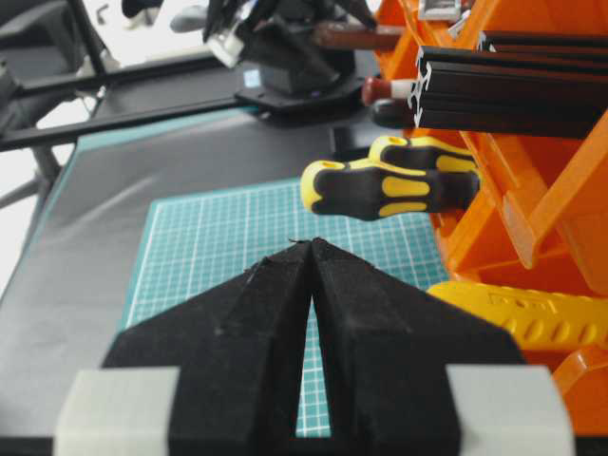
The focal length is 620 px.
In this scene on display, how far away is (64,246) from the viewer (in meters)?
0.611

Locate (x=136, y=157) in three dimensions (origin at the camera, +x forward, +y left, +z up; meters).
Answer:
(0.714, 0.190, 0.092)

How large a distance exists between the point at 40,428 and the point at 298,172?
33.9cm

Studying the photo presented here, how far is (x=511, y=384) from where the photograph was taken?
6.8 centimetres

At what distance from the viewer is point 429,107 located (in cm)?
18.7

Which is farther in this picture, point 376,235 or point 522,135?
point 376,235

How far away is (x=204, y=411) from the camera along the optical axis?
0.064 m

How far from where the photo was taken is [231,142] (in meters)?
0.707

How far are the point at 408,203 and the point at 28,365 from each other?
35.7 cm

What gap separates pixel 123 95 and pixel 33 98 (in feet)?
0.557

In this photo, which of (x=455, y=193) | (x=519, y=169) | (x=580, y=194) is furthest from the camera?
(x=455, y=193)

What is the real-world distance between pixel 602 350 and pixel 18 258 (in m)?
0.558

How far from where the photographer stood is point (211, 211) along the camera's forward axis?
2.011 ft

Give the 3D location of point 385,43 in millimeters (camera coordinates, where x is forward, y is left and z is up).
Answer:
(492, -67, 154)

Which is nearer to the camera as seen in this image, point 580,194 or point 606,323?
point 580,194

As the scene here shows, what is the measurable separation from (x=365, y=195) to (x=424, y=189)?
31 mm

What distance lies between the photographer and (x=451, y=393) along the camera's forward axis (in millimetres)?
67

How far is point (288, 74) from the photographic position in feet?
2.332

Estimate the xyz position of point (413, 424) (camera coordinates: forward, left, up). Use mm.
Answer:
(63, -12, -19)

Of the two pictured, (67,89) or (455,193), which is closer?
(455,193)

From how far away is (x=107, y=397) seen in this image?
66mm

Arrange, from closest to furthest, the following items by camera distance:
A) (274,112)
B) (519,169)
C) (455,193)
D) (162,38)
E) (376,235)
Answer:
(519,169), (455,193), (376,235), (274,112), (162,38)

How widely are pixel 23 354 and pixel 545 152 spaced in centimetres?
45.3
